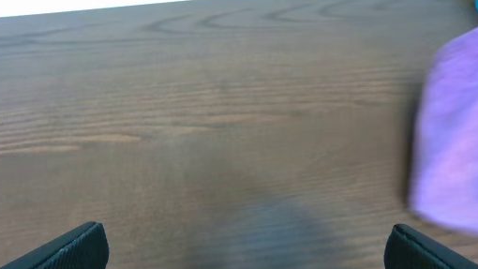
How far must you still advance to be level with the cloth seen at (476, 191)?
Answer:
13.3 cm
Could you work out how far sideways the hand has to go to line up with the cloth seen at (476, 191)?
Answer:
right 19.4 cm
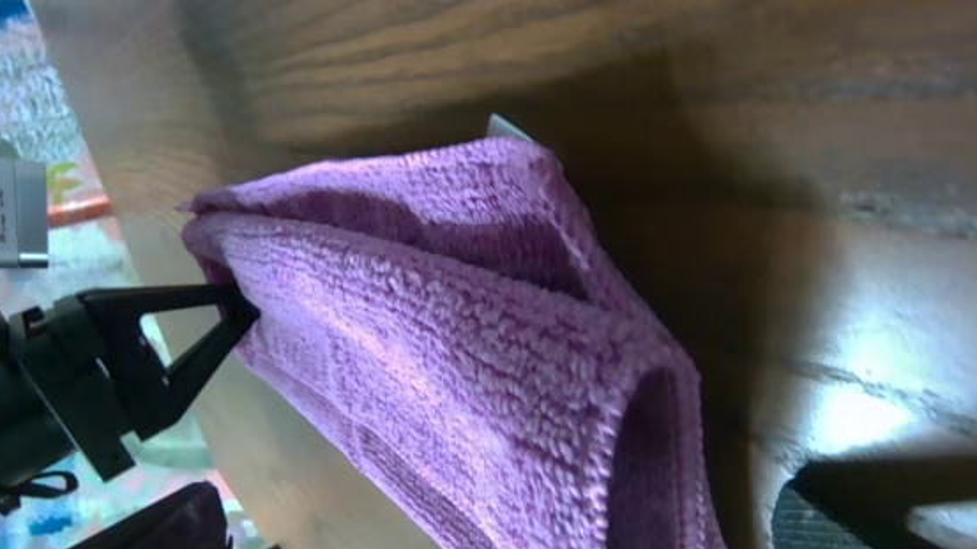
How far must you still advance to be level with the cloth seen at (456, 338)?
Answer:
2.0 cm
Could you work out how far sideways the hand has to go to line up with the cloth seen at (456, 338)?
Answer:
left 0.6 cm
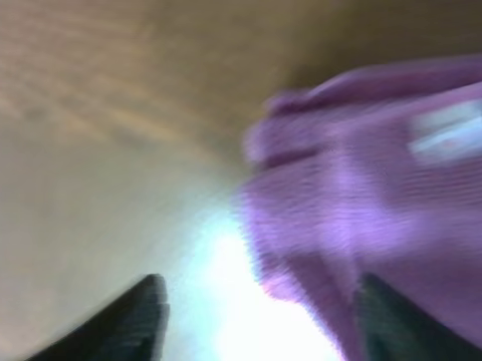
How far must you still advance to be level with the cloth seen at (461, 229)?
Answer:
4.4 cm
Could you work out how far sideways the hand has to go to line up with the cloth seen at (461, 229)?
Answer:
right 8.6 cm
